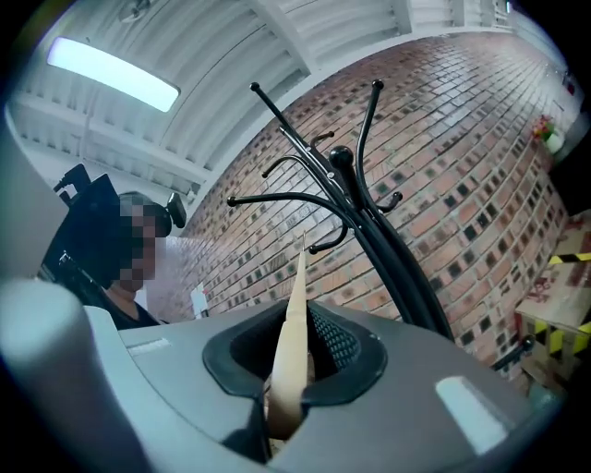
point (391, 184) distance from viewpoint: 0.416 metres
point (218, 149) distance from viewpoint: 1.232 metres
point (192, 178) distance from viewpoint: 1.201 metres
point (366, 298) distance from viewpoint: 0.399 metres
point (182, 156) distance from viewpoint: 1.089 metres
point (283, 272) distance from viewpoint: 0.576 metres
